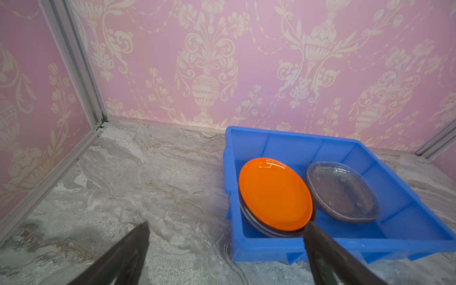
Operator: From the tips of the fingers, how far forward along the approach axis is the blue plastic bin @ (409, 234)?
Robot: 0.133m
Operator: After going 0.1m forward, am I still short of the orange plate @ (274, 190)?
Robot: yes
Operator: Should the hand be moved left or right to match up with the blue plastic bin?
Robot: right
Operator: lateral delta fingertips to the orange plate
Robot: right: 0.102m
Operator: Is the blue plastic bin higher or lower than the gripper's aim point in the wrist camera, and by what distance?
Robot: down: 0.198m
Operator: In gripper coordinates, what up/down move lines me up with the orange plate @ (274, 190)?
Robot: down: 0.152m
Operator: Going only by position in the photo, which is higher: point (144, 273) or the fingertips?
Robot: the fingertips
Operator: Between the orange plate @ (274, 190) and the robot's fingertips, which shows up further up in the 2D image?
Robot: the orange plate @ (274, 190)
